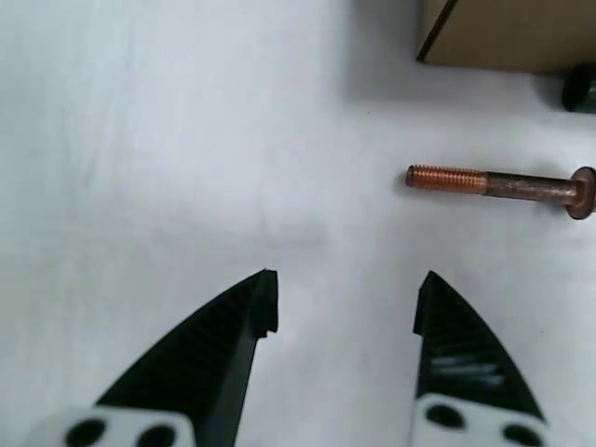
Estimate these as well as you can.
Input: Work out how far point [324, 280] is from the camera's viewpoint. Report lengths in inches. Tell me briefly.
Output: Point [324, 280] has a depth from the camera of 6.7 in.
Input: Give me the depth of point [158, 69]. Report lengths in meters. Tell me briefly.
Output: The z-distance from the camera to point [158, 69] is 0.183 m.
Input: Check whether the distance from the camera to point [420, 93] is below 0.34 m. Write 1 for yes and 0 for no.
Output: 1
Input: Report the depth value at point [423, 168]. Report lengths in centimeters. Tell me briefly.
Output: The camera sees point [423, 168] at a depth of 16.8 cm.
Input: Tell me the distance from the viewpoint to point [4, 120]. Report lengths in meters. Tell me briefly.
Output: From where the picture was taken, point [4, 120] is about 0.180 m away.
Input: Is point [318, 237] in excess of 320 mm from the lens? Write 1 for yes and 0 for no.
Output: 0
